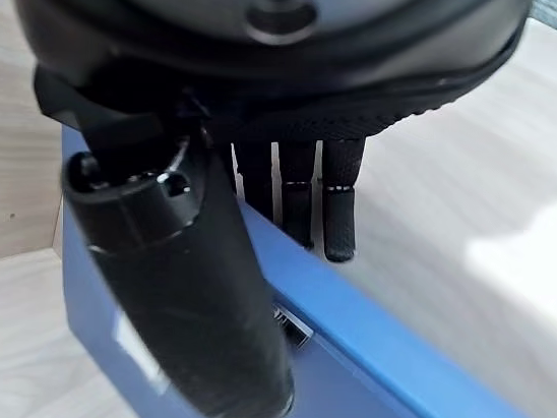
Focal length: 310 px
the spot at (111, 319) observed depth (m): 0.23
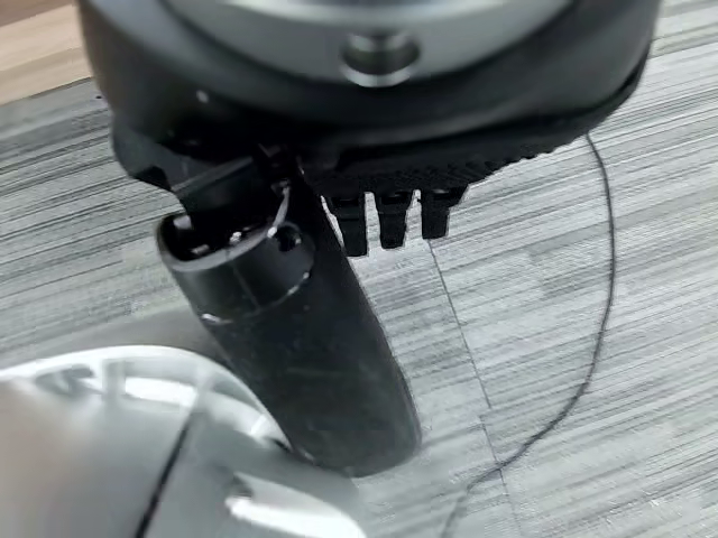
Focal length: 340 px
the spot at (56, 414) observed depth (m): 0.15
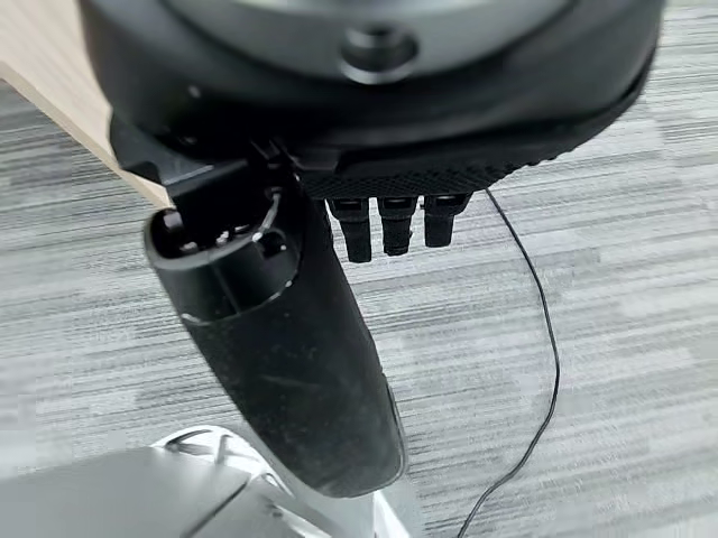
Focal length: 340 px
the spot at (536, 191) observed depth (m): 0.66
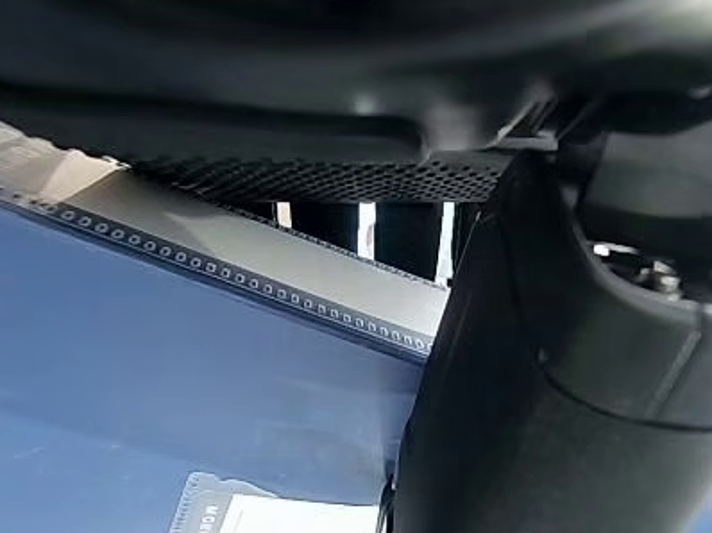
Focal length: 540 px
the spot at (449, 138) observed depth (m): 0.06
